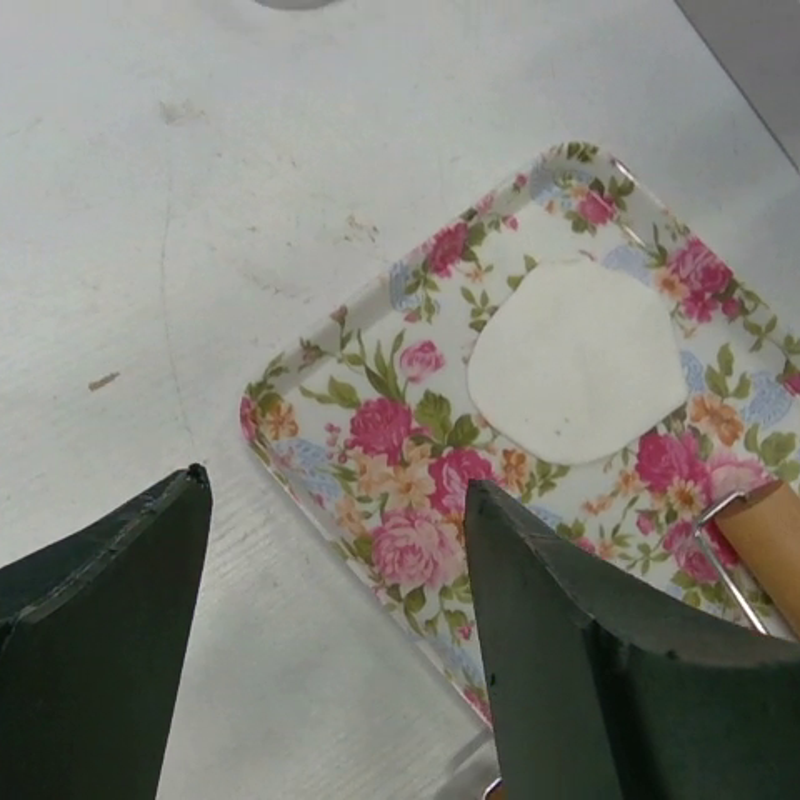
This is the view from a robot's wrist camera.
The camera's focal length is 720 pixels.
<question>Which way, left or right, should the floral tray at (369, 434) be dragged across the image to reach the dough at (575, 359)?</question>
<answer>right</answer>
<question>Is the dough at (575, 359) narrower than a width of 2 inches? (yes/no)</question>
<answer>no</answer>
